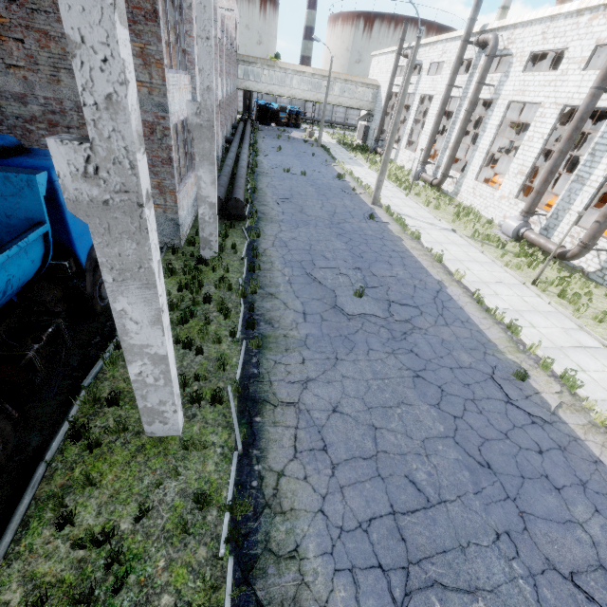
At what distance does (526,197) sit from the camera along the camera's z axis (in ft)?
71.5

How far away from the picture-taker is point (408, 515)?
16.8 feet

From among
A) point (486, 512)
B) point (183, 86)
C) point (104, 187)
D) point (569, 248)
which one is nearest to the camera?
point (104, 187)

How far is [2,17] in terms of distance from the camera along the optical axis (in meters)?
7.55

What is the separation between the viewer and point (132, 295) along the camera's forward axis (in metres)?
3.84

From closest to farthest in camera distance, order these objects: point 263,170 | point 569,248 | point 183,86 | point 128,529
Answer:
point 128,529 → point 183,86 → point 569,248 → point 263,170

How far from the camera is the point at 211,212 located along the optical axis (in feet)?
33.7

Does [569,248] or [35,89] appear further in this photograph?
[569,248]

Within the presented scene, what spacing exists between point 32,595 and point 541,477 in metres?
8.39

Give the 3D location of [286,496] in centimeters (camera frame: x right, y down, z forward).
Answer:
(-28, 324, 509)

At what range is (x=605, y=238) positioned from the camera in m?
14.6

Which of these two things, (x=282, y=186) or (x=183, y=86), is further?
(x=282, y=186)

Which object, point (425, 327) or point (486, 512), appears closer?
point (486, 512)

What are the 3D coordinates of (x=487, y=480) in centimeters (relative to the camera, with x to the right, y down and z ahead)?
(352, 339, 582)

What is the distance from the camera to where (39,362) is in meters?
5.12

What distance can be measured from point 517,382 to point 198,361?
8.31 meters

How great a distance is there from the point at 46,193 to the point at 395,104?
135 ft

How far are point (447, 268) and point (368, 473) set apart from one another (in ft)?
34.7

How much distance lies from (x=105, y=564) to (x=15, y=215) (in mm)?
5718

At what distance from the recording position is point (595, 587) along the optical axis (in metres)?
4.64

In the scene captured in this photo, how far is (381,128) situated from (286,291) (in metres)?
36.9

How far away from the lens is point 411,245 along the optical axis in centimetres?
1526

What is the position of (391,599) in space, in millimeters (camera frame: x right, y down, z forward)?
(1212, 4093, 4191)
